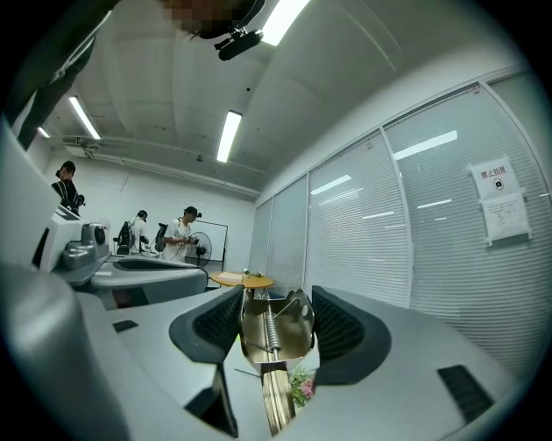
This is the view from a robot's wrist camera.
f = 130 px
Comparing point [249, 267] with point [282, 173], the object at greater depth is point [249, 267].
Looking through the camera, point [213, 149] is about 3.06 m away.
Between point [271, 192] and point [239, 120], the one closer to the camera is point [239, 120].
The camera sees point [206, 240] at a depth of 2.90 m.
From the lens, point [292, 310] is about 0.09 m away.
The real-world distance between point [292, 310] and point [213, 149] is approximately 3.92 m.
